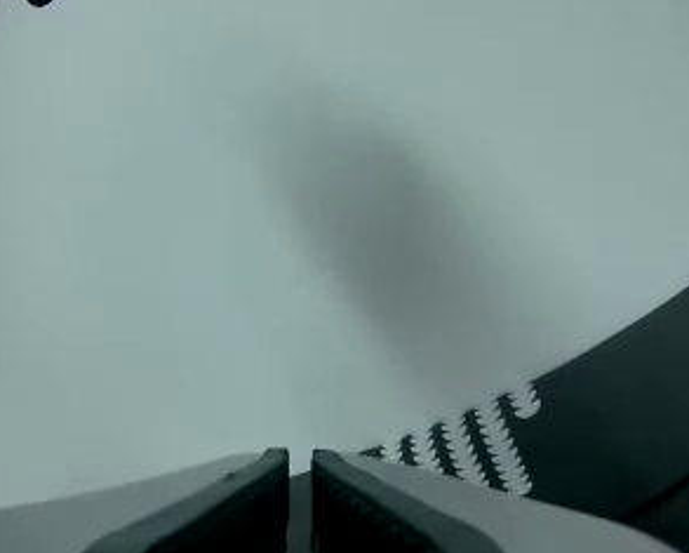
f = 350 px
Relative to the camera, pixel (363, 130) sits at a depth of 55.6 centimeters.
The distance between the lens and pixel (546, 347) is 56.9 centimeters.
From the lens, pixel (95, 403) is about 84.5 centimeters away.
